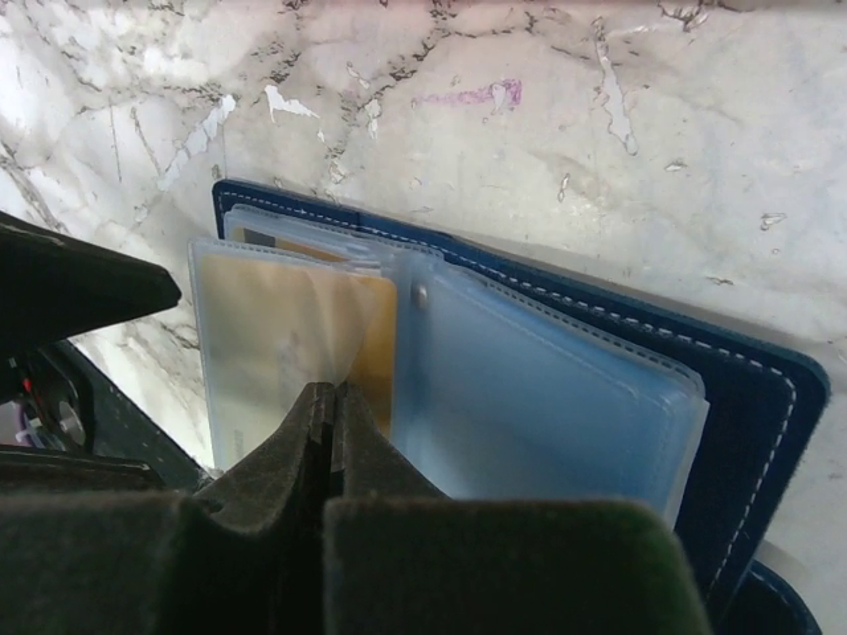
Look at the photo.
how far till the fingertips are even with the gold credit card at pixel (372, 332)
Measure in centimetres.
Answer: Around 0.8 cm.
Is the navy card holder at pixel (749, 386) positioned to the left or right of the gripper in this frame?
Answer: Right.
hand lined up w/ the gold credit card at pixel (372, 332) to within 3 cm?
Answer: Yes.
